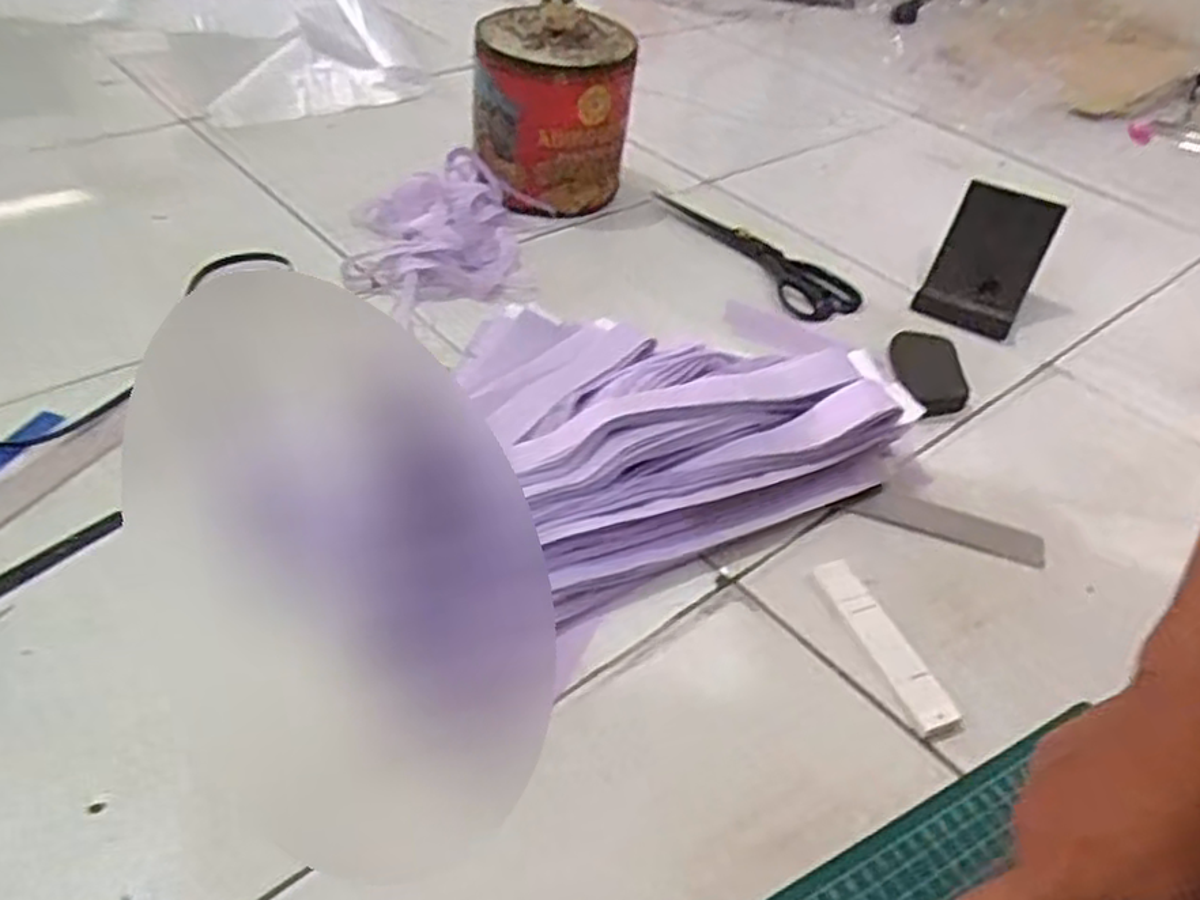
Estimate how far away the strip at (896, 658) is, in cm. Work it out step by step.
Edges: (819, 564), (947, 733)
Physical span: about 12.0 cm
Apparent span = sqrt((947 - 819)^2 + (733 - 564)^2) = 212 px
Focal length: about 900 px
Depth = focal length * physical span / apparent span = 900 * 12.0 / 212 = 50.9 cm
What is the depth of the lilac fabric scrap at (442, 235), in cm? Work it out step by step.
Edges: (340, 269), (520, 269)
Physical span: about 15.9 cm
Apparent span = 520 - 340 = 180 px
Depth = focal length * physical span / apparent span = 900 * 15.9 / 180 = 79.5 cm
